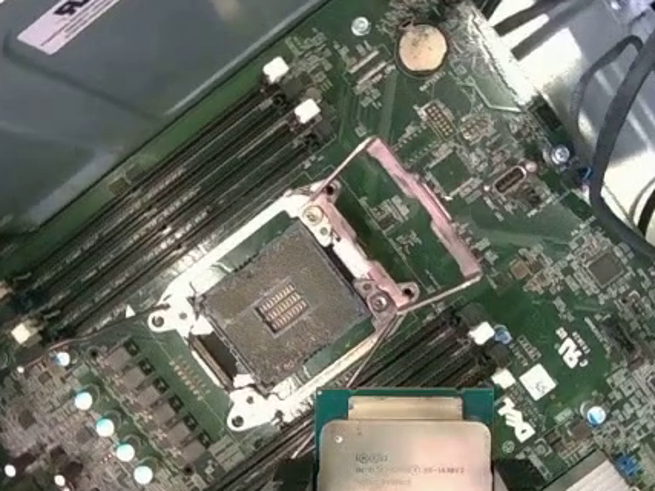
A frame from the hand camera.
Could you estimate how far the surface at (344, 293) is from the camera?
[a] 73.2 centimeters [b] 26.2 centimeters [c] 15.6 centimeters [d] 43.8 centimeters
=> b
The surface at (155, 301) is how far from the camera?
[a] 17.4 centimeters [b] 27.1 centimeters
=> b
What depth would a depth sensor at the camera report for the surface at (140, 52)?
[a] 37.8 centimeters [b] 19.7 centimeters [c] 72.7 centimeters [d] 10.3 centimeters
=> b
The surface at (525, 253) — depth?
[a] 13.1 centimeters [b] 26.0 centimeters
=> b
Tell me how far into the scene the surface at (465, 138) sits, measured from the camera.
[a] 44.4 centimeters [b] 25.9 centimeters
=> b
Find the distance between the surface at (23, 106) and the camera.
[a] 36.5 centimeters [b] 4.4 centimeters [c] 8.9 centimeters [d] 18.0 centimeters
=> d
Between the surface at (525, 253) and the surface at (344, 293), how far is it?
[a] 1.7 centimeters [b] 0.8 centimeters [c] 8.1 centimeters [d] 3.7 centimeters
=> c
